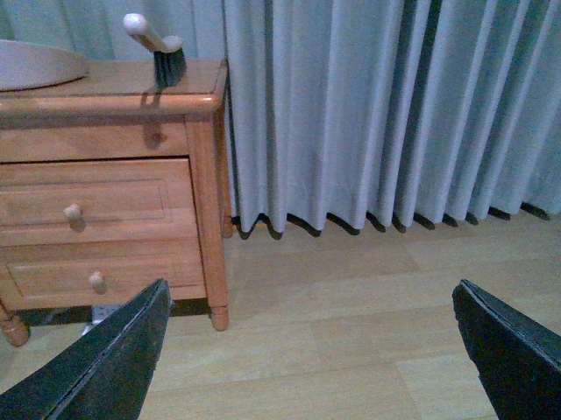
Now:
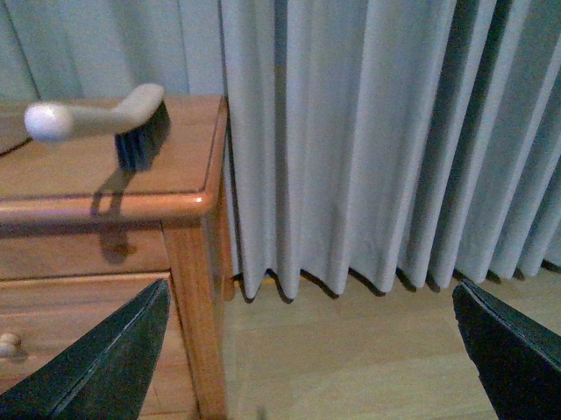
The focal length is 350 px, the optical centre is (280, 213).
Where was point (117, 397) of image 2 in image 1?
on the gripper
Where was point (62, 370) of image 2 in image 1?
on the gripper
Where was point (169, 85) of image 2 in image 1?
hidden
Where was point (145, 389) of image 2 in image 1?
on the gripper
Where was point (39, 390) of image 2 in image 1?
on the gripper
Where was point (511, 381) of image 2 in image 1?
on the gripper
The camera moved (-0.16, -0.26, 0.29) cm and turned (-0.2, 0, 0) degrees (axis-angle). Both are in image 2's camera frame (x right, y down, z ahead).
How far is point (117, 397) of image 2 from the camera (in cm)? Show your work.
In image 1: it moves with the camera, so can't triangulate
Depth by eye ≈ 7.7 cm
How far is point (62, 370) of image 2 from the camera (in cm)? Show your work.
In image 1: it moves with the camera, so can't triangulate
Depth by eye ≈ 6.7 cm
